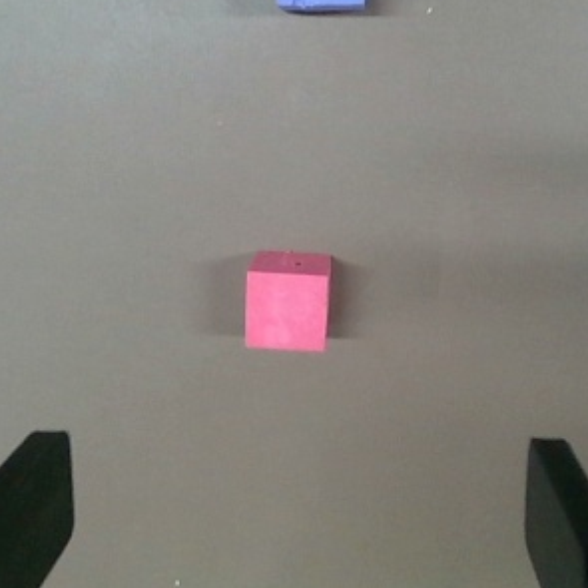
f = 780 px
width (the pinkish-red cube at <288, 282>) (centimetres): 6
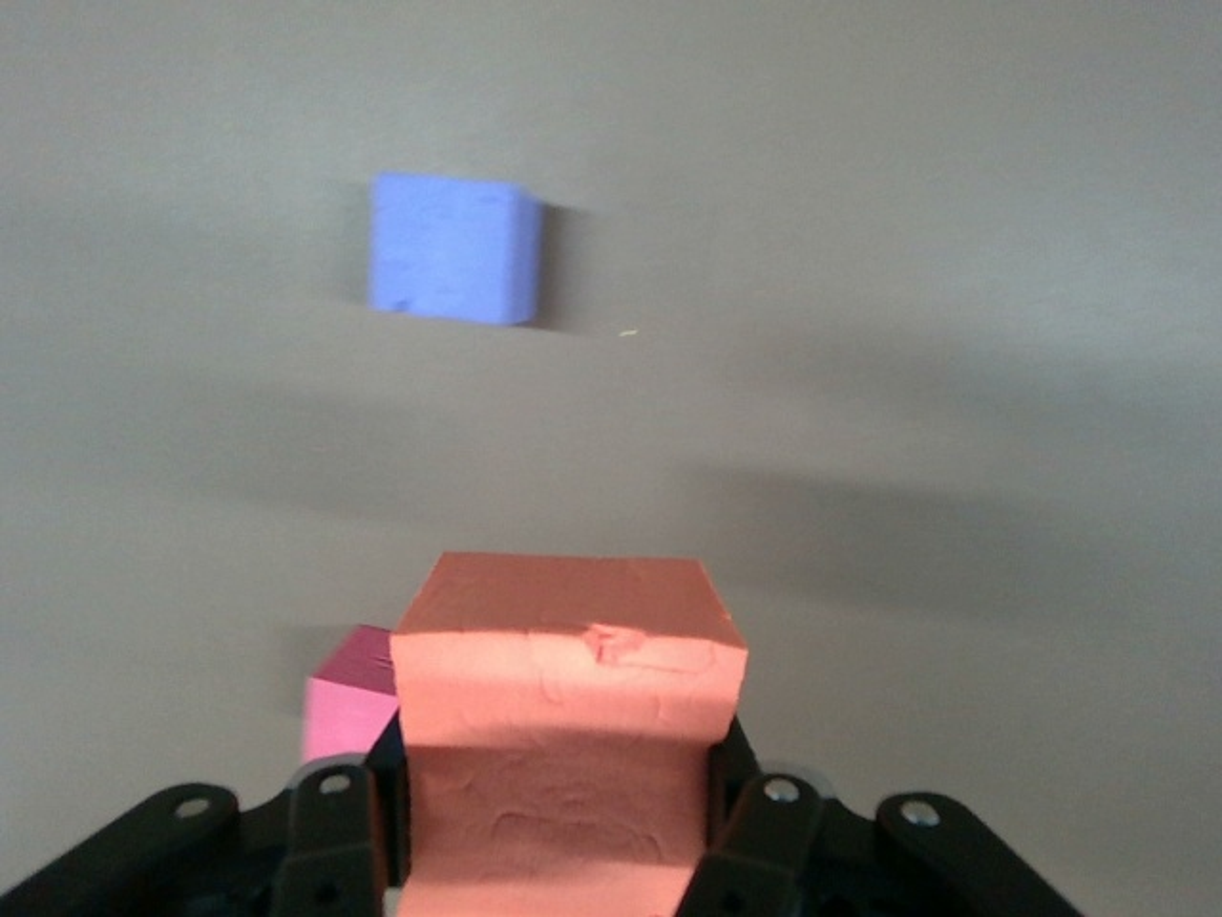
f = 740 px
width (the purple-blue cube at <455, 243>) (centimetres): 8
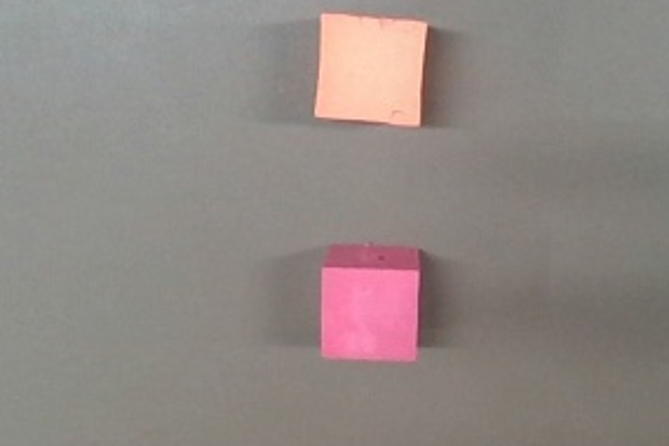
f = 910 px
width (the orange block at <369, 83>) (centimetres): 6
